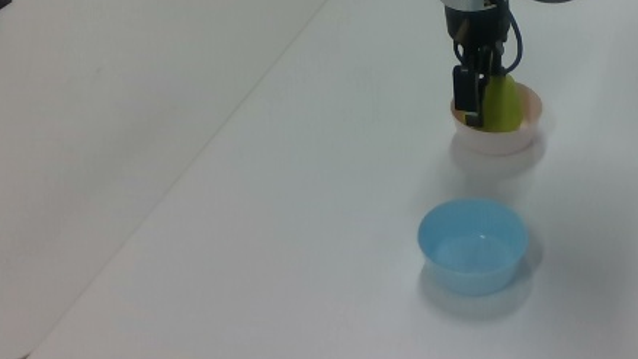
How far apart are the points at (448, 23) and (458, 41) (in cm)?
2.3
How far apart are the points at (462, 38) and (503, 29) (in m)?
0.047
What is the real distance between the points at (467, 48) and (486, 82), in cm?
5.0
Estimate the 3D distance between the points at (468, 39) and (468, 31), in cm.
1.2
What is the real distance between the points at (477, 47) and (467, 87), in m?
0.048
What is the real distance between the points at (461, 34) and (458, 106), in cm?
8.6
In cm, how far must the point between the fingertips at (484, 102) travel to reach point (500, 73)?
4.7
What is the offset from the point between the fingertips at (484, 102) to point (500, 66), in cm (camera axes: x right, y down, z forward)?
2.1, -4.6, 1.0
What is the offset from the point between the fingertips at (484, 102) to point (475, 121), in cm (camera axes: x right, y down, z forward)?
-1.6, 2.2, -5.3
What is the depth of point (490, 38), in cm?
99.8
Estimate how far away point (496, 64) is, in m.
1.119
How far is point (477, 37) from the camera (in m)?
0.995
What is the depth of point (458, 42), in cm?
101.3
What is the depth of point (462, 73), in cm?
99.8
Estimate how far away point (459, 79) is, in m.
1.002
